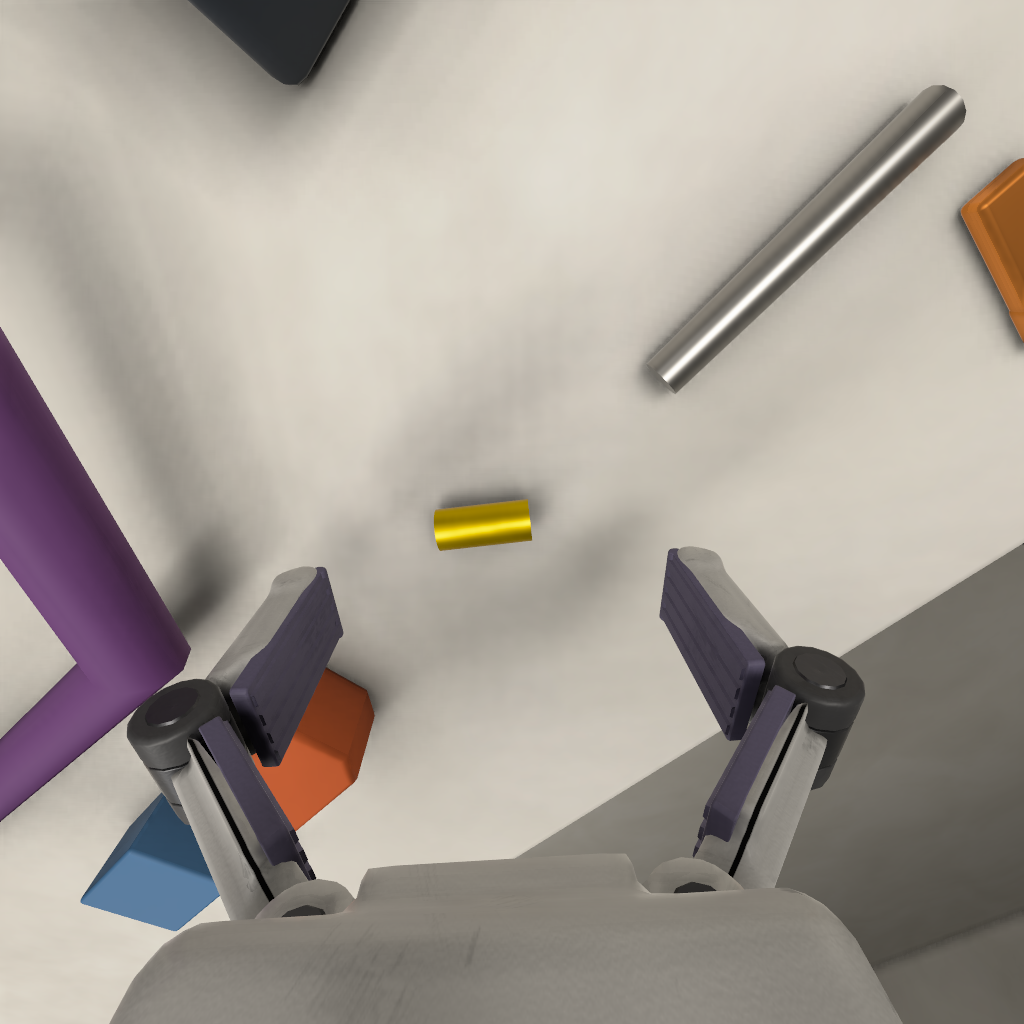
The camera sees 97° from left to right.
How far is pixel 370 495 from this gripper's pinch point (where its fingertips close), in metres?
0.071

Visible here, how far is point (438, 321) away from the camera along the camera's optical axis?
5.79 inches

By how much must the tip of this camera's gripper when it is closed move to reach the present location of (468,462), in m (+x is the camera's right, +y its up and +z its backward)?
(-0.013, 0.042, -0.035)

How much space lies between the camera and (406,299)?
0.144m

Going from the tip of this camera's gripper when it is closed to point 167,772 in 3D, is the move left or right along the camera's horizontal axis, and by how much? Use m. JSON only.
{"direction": "left", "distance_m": 0.059}

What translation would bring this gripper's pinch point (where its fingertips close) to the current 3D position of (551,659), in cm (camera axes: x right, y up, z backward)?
(2.2, -4.7, -8.1)

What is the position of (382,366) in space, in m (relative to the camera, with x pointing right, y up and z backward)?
(-0.044, 0.049, -0.153)

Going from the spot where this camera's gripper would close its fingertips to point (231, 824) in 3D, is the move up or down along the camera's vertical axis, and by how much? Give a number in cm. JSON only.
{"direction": "down", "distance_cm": 2.3}

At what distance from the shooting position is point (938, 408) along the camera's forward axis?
165 millimetres

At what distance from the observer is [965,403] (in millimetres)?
165

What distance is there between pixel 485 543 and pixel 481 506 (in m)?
0.014

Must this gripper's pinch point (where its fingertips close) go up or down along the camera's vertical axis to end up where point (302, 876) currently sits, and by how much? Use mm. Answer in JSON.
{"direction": "down", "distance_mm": 31}

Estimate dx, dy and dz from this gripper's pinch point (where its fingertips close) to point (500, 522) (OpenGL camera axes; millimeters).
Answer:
(-1, 19, -30)

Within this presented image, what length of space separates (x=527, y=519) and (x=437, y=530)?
33 mm

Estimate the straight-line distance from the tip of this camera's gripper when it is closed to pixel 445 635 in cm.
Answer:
8.4

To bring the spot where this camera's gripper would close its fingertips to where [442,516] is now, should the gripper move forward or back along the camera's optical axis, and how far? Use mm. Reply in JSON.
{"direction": "forward", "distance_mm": 32}

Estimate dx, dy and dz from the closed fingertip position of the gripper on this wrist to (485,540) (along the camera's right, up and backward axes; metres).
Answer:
(-0.006, 0.013, -0.033)

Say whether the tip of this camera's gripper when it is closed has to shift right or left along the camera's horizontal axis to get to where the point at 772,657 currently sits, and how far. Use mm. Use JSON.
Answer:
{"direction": "right", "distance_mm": 58}

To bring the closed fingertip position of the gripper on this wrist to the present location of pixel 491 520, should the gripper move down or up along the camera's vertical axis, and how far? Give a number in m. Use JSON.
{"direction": "up", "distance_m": 0.020}

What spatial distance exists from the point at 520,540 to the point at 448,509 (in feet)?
0.096
